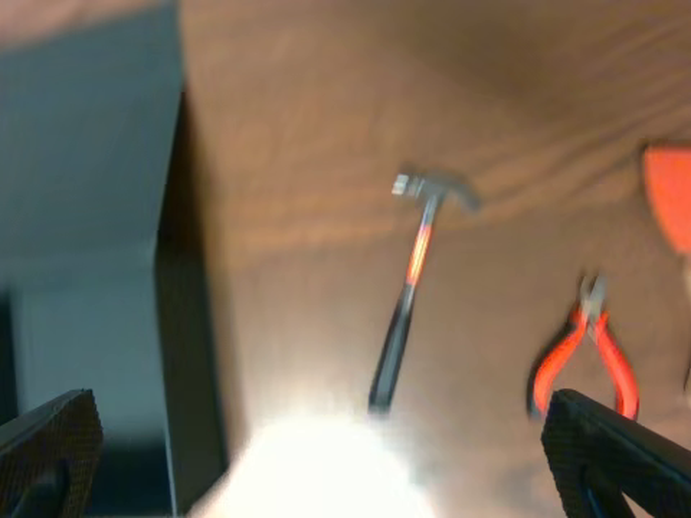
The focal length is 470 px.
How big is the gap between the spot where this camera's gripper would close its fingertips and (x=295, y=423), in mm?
295

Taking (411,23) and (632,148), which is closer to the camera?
(632,148)

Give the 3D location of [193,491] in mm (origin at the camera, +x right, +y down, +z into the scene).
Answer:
(-105, 160, 315)

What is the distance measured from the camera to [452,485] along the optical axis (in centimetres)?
35.2

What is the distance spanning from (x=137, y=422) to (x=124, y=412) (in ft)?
0.049

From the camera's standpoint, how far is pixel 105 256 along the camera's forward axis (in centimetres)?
31.7

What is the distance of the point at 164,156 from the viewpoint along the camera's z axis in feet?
1.167

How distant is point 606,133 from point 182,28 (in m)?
0.358

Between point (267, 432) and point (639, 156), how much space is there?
0.349 metres

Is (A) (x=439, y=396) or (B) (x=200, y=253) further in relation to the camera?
(B) (x=200, y=253)

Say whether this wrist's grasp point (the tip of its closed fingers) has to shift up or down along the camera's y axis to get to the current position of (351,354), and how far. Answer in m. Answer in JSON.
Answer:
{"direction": "down", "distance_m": 0.041}

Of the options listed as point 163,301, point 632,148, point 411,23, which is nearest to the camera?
point 163,301

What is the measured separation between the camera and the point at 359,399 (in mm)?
365

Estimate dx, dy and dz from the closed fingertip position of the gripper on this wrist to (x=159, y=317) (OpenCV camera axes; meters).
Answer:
(-0.121, 0.005, 0.215)

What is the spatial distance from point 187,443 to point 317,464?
105 mm

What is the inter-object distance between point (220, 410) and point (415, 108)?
29.0 centimetres

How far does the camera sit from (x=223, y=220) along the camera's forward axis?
0.389 metres

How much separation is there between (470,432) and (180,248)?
0.261 metres

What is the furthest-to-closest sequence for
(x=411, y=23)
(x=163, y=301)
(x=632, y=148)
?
(x=411, y=23)
(x=632, y=148)
(x=163, y=301)

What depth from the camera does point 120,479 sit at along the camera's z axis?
0.389 meters

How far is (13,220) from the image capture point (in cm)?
35.5

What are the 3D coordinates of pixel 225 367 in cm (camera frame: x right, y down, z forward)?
(-10.0, 9.0, 38.2)

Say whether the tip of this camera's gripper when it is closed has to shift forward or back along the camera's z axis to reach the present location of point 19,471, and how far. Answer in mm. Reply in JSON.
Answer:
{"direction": "back", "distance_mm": 27}

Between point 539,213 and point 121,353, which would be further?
point 121,353

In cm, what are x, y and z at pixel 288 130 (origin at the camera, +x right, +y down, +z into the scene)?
(-4.7, -10.7, 38.5)

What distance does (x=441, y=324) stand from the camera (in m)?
0.359

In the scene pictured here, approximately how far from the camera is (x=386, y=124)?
1.224ft
